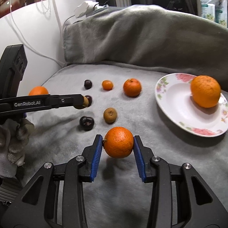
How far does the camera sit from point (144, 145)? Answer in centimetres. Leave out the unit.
15.6

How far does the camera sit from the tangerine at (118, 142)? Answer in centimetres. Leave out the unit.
11.0

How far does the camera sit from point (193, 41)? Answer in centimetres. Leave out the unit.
17.3

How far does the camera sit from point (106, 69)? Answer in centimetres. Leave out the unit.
34.1

